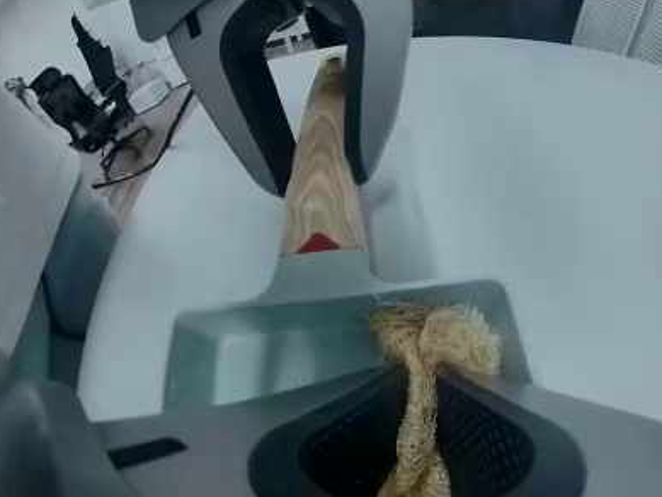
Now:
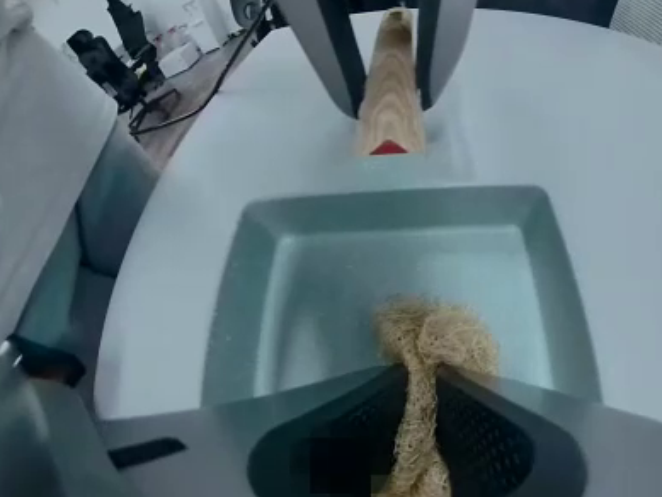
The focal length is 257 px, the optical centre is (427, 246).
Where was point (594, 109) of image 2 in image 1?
[560, 138]
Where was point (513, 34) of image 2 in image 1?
[471, 61]
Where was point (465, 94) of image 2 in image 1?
[419, 136]
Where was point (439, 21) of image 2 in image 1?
[365, 76]
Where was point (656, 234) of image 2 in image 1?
[634, 278]
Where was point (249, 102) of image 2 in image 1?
[198, 158]
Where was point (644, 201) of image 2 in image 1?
[620, 241]
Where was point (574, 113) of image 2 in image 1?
[538, 145]
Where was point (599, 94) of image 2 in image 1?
[565, 119]
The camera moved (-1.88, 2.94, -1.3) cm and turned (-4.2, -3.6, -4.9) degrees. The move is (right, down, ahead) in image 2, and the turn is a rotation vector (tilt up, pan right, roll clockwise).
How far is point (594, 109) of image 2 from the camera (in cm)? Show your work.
Same point in image 1: (560, 138)
Lens distortion: too large to triangulate
Depth ≈ 19.5 cm
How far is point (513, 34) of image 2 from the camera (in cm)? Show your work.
Same point in image 1: (471, 61)
Lens distortion: too large to triangulate
Depth ≈ 26.2 cm
